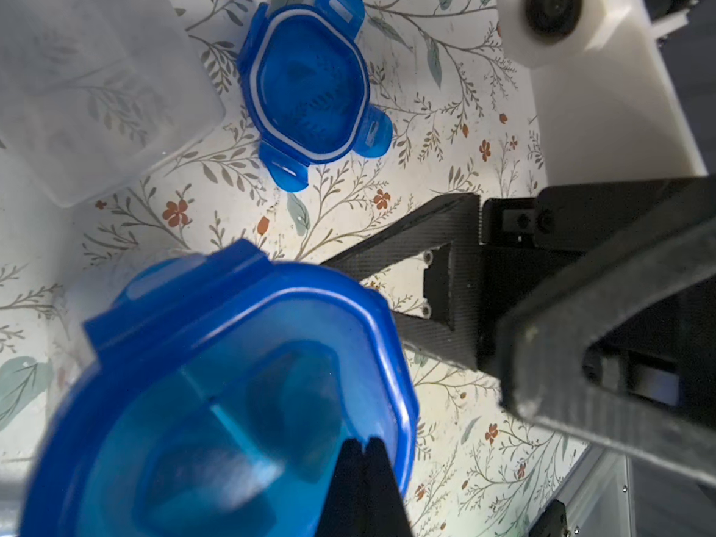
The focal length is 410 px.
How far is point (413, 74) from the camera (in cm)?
30.6
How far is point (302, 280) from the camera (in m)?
0.086
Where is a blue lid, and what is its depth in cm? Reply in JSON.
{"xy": [219, 315], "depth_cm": 7.5}
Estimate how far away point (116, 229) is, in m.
0.192
